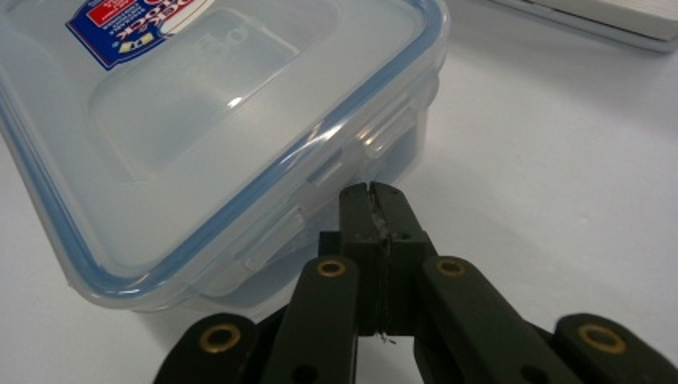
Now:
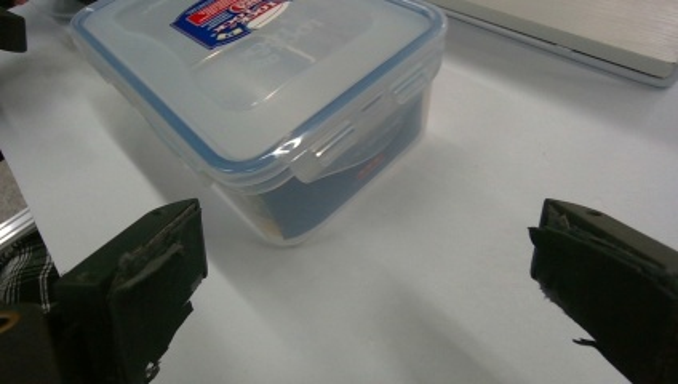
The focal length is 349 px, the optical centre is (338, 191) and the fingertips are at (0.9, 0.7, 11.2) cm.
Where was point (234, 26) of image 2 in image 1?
[144, 29]
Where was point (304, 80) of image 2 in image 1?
[228, 134]
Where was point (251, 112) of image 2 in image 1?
[152, 186]
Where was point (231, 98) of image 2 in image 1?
[127, 158]
